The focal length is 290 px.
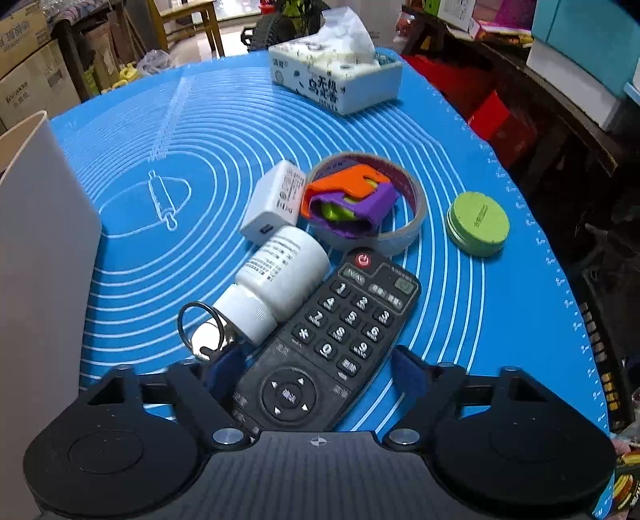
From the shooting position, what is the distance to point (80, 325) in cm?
15.3

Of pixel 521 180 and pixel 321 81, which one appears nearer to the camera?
pixel 321 81

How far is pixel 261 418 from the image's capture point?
0.126 meters

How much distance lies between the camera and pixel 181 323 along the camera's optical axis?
16.9 cm

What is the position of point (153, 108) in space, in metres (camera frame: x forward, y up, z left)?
(0.304, 0.230, 0.221)

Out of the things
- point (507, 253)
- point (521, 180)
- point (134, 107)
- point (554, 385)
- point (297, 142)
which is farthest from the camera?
point (521, 180)

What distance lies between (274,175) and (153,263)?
0.107 meters

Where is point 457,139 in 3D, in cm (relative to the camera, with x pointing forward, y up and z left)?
(26.5, 15.0, -14.6)

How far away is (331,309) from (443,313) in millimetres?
74

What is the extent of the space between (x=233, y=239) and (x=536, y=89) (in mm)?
687

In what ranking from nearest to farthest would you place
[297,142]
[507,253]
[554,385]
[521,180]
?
[554,385] < [507,253] < [297,142] < [521,180]

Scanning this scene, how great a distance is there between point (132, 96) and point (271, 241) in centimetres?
41.3

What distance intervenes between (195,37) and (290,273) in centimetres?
287.5

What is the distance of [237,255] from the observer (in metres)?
0.194

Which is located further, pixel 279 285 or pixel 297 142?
pixel 297 142

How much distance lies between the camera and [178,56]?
1.521 meters

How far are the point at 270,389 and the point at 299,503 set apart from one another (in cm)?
9.7

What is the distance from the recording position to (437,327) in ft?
0.562

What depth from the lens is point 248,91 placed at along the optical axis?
30.8 centimetres

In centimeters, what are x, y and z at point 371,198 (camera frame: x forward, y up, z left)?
(17.6, 5.0, -3.2)

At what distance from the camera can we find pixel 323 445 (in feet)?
0.181

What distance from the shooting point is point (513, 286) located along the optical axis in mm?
184

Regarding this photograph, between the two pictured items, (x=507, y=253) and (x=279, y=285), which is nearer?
(x=279, y=285)
